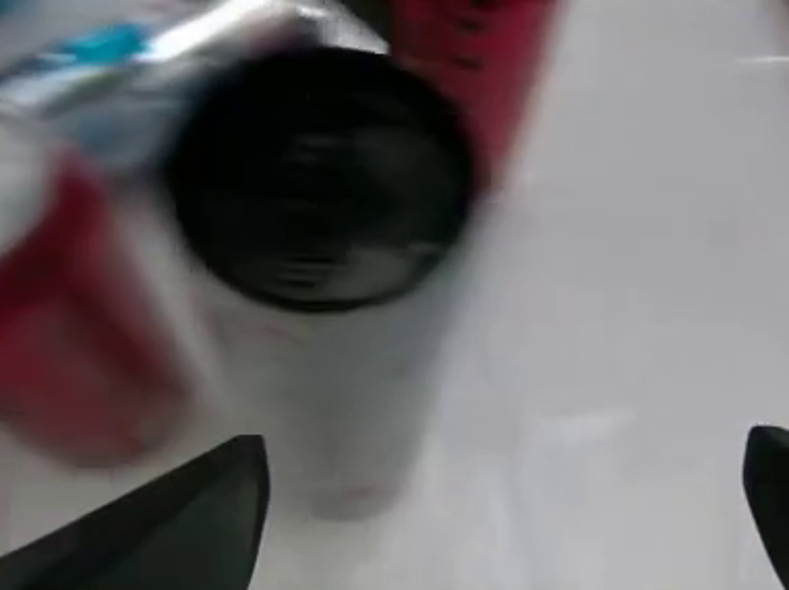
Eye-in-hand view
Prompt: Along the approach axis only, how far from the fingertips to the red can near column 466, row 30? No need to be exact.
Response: 14 centimeters

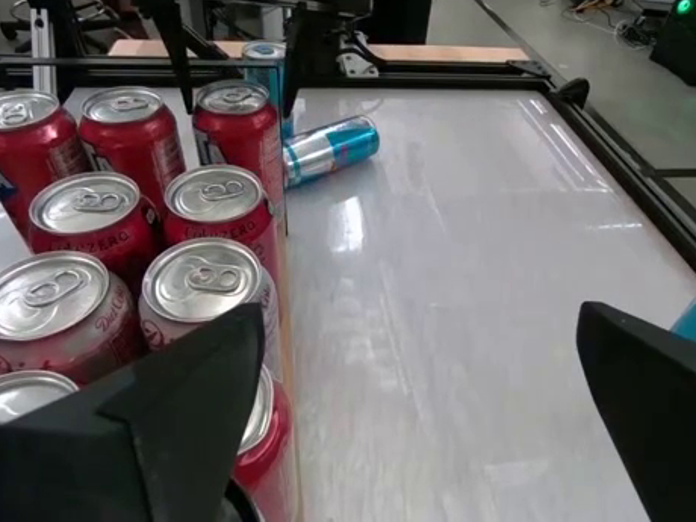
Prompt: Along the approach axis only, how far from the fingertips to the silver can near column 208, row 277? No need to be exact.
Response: 11 centimeters

